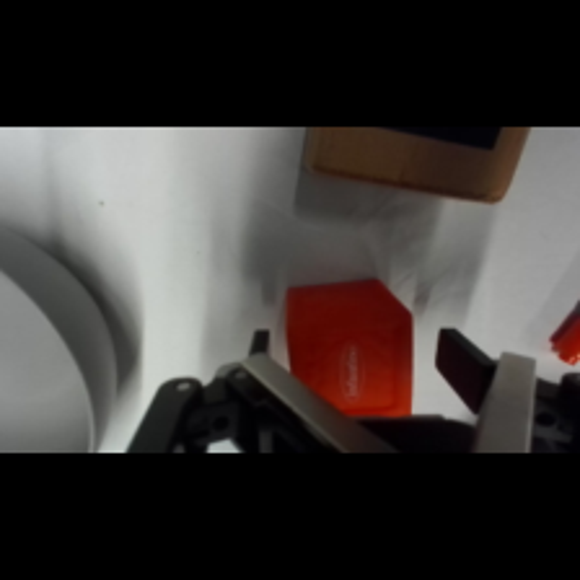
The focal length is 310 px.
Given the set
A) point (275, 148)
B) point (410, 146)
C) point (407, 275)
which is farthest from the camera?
point (407, 275)

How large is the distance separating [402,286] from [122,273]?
0.535ft

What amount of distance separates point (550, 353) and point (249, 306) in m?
0.191

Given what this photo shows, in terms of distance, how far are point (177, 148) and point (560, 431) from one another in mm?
197

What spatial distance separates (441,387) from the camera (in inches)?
8.05

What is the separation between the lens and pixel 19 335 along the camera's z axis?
0.191m

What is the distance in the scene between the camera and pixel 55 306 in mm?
131

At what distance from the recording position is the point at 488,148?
0.130 m

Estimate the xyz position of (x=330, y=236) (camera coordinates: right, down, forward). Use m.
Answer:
(0.022, -0.032, 0.176)

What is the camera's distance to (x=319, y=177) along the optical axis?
16.7 centimetres

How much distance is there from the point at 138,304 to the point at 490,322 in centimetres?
21.3

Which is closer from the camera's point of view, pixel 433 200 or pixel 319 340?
pixel 319 340

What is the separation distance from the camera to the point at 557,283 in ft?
0.606

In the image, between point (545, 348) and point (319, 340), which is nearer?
point (319, 340)

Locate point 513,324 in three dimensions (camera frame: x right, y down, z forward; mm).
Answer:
(137, 19, 192)

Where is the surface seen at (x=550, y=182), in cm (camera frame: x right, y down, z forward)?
(13.9, -6.0, 16.8)

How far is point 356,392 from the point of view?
0.148 metres

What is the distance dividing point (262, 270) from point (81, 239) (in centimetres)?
10.3

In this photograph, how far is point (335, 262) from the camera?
0.590 feet

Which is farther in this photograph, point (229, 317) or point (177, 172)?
point (229, 317)

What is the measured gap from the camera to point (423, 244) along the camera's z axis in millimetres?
178

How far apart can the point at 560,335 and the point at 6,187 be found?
1.079 feet

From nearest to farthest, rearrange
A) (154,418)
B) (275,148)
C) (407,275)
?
(154,418), (275,148), (407,275)
